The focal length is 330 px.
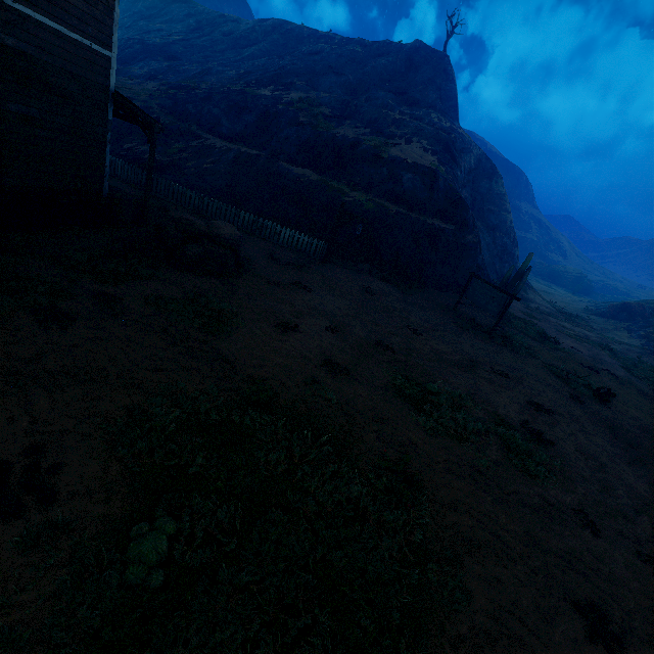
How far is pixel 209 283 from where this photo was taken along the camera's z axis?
9945 mm

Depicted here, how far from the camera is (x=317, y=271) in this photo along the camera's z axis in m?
14.8

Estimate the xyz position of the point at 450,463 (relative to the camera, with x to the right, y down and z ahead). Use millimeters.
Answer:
(2387, 2645, 6340)

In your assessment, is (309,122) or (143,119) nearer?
(143,119)

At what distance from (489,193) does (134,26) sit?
56.9 m

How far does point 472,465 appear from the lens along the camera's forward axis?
6.52 m

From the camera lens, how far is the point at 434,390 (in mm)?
8438

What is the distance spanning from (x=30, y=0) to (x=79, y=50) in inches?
51.2

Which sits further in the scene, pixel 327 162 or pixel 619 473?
pixel 327 162

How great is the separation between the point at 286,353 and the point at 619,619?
6975 millimetres

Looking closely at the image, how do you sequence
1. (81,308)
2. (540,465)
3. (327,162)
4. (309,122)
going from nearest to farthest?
(81,308) < (540,465) < (327,162) < (309,122)

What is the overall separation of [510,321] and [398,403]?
15371mm

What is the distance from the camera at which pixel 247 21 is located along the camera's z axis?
48.2 m

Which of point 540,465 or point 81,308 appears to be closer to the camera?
point 81,308

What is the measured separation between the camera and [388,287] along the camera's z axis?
1670 cm

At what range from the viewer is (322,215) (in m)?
18.7

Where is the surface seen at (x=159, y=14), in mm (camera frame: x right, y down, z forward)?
(-26856, -50181, 52562)

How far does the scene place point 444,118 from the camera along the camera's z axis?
34.9 meters

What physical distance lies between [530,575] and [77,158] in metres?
14.2

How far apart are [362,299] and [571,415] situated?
819 centimetres

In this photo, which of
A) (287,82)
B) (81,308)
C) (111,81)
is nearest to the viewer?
(81,308)

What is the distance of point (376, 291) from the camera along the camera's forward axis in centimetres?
1547

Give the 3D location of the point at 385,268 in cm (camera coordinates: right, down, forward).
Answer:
(328, -328, 1825)
